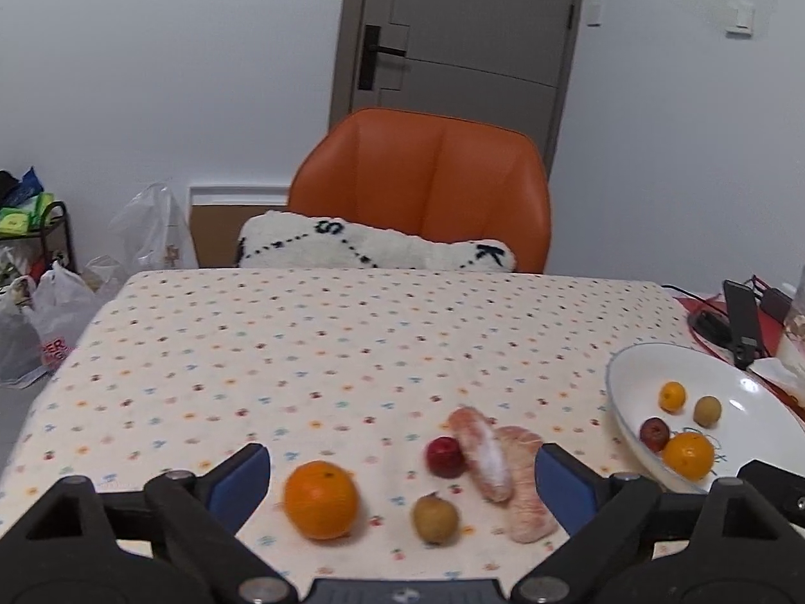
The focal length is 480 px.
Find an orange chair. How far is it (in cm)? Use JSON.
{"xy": [429, 191], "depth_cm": 86.6}
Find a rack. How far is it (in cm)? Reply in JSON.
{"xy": [10, 233], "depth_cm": 120.5}
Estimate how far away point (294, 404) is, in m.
0.33
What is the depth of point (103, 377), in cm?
31.9
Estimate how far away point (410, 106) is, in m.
1.57
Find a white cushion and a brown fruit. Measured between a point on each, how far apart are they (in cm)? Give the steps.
White cushion: pixel (378, 248), depth ≈ 78.6 cm
Brown fruit: pixel (707, 409), depth ≈ 34.7 cm
Offset across the image ≈ 36.7 cm
Depth offset = 78.6 − 34.7 = 43.9 cm
Straight-line distance = √(offset across the image² + depth offset²) = √(36.7² + 43.9²) = 57.2 cm
